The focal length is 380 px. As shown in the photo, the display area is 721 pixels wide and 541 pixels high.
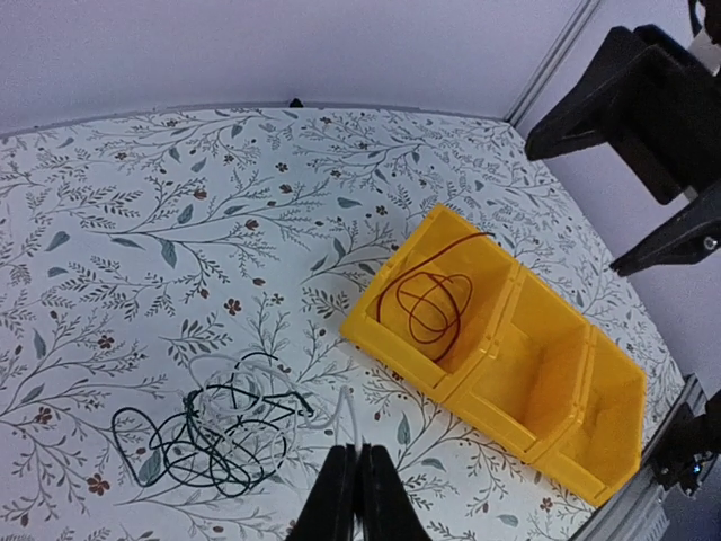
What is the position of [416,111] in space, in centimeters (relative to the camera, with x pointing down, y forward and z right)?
(-31.0, 72.5, 11.9)

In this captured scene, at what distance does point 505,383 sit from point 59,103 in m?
0.698

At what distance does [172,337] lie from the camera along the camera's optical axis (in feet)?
1.042

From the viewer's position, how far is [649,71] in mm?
124

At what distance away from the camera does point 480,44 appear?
64.3 cm

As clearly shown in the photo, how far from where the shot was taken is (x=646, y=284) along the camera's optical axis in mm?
637

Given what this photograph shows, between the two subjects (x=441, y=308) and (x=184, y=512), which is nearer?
(x=184, y=512)

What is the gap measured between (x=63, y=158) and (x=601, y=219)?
3.137ft

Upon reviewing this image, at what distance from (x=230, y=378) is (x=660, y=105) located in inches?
14.09

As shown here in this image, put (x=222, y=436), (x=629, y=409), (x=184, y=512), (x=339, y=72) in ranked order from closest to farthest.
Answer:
(x=184, y=512)
(x=222, y=436)
(x=629, y=409)
(x=339, y=72)

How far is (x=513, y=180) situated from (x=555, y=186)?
14.2 cm

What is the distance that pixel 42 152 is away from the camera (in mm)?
369

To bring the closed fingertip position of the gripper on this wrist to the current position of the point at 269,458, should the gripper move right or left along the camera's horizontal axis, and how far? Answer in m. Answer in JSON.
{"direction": "left", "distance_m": 0.073}

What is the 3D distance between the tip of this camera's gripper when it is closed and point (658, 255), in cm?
12.3

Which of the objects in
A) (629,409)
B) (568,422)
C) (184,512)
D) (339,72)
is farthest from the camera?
(339,72)

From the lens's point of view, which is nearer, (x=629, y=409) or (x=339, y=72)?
(x=629, y=409)

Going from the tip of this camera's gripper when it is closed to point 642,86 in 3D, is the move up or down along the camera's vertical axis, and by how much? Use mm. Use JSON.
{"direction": "up", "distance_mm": 134}

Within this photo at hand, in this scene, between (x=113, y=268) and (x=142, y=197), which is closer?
(x=113, y=268)

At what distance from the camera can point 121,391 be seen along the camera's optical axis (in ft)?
0.897

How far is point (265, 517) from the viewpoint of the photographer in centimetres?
25.7

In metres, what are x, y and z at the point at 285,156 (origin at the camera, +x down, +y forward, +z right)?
(-0.148, 0.500, -0.097)

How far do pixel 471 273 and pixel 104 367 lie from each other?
15.76 inches

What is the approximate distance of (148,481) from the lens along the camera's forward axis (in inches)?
9.50

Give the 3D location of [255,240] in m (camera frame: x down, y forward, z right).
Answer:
(-0.027, 0.407, -0.111)

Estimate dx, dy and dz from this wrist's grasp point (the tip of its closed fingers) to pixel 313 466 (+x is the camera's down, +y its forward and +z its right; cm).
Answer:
(11.9, 20.2, -3.7)

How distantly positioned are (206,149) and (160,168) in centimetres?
6.9

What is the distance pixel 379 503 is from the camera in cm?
6.5
